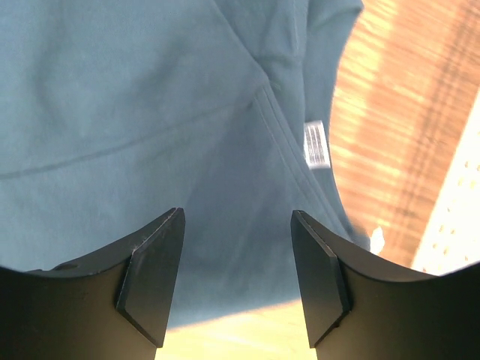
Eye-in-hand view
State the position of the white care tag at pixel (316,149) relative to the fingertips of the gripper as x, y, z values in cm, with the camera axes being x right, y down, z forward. 4.7, -3.6, 2.2
